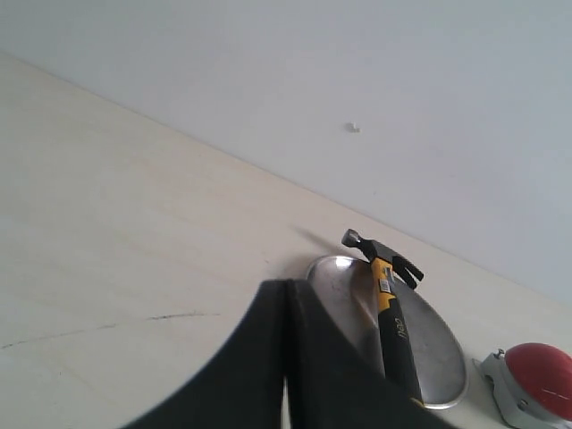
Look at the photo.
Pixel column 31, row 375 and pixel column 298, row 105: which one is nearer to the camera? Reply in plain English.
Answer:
Looks like pixel column 31, row 375.
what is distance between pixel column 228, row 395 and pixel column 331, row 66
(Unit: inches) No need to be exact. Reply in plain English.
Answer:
~23 in
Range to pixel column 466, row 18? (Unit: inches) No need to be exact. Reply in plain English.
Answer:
Roughly 22 in from the viewpoint.
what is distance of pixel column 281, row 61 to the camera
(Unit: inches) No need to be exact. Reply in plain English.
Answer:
Depth: 24 in.
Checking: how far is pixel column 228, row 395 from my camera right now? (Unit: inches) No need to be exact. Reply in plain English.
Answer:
The camera is 3 in from pixel column 228, row 395.
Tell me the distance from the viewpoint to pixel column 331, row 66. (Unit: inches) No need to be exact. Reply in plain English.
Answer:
Somewhere near 23 in.
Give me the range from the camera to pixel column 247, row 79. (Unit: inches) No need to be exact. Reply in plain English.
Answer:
The camera is 24 in from pixel column 247, row 79.
